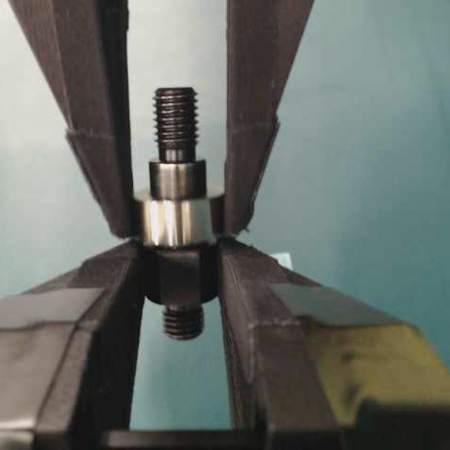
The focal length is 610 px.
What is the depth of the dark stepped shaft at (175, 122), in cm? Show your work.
True size ≈ 1.8 cm
Edges: (174, 88), (178, 162)
Size in pixels = √((178 - 174)² + (162 - 88)²) = 74 px
Depth = focal length · true size / size in pixels = 610 · 1.8 / 74 = 14.8 cm
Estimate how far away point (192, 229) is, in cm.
15.1
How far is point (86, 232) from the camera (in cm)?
27.3
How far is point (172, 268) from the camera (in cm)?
15.3
